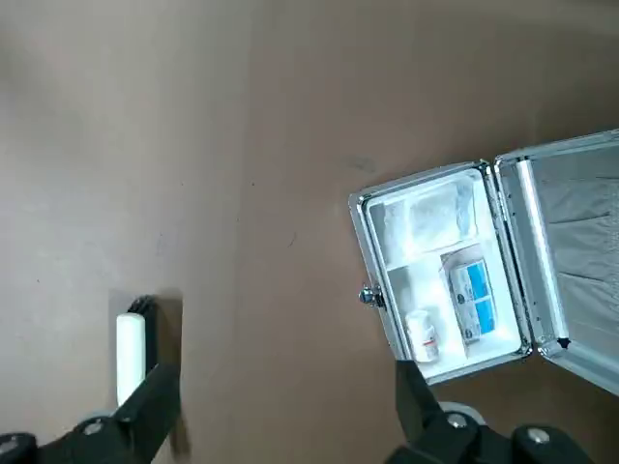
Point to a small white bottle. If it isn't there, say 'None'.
(423, 334)

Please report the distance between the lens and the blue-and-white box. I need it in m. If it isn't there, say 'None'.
0.477 meters

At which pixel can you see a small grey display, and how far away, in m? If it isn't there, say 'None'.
None

